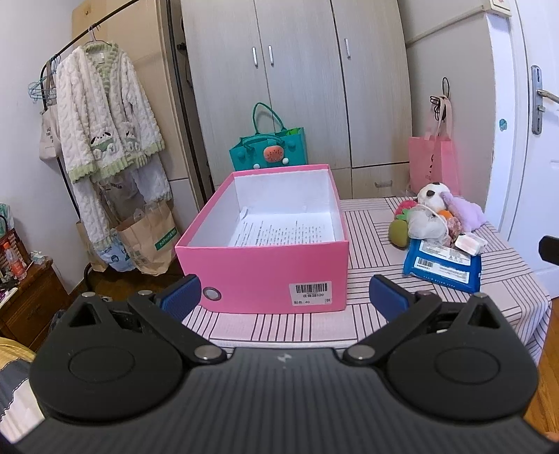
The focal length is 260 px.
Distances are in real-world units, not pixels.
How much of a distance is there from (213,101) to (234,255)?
3.406 ft

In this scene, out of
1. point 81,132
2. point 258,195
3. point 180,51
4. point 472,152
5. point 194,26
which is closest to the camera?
point 258,195

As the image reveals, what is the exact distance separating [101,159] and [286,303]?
1.021 m

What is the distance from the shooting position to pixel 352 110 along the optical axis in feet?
3.705

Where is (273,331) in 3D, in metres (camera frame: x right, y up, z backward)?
(-0.012, -0.142, -0.299)

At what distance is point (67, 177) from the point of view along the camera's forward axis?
46.14 inches

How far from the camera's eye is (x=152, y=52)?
3.429 feet

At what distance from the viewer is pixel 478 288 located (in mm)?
281

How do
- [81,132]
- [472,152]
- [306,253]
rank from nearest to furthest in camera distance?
[306,253] → [472,152] → [81,132]

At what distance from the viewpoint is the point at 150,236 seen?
1187 mm

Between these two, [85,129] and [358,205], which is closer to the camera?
[358,205]

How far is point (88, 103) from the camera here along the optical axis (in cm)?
79.0

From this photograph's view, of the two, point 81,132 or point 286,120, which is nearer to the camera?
point 81,132

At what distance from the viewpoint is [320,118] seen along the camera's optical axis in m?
1.147

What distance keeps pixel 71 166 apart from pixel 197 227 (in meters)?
0.840

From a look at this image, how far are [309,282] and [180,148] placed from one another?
1257 millimetres

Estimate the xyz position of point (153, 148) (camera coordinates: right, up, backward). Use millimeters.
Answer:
(-639, 336, -1152)

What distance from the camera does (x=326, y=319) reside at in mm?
305

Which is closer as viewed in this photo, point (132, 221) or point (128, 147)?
point (128, 147)

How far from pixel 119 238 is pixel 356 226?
3.858ft

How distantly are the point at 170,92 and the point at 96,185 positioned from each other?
1.989ft

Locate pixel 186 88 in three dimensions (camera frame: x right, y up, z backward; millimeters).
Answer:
(-511, 673, -1193)

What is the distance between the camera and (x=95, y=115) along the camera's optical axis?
0.829 metres
